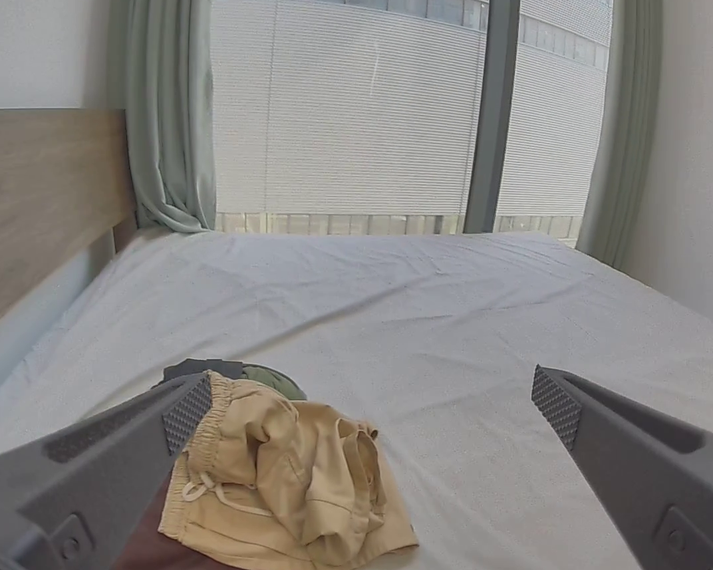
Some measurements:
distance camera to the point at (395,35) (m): 1.274
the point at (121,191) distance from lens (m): 1.053
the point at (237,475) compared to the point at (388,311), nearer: point at (237,475)
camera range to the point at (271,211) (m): 1.488
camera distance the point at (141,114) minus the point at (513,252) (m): -0.419
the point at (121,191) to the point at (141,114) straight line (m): 0.285
